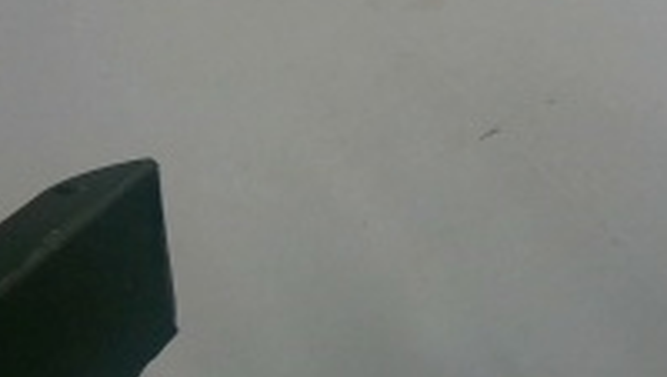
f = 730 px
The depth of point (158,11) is 22.3 centimetres.
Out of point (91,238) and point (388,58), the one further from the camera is point (388,58).
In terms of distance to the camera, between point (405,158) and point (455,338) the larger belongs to point (405,158).
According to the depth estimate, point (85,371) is 8.1 centimetres from the camera.
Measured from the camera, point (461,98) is 18.8 centimetres away.
